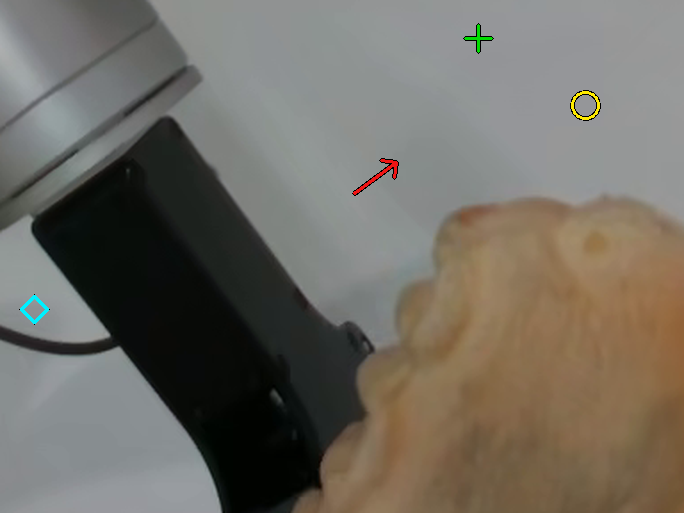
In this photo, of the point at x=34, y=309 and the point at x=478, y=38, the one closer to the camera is the point at x=34, y=309.
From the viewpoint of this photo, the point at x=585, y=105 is 53.0 centimetres away.
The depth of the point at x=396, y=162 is 52.9 centimetres.
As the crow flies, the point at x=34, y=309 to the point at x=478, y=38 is 27.8 centimetres.
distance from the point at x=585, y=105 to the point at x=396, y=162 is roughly 9.5 centimetres
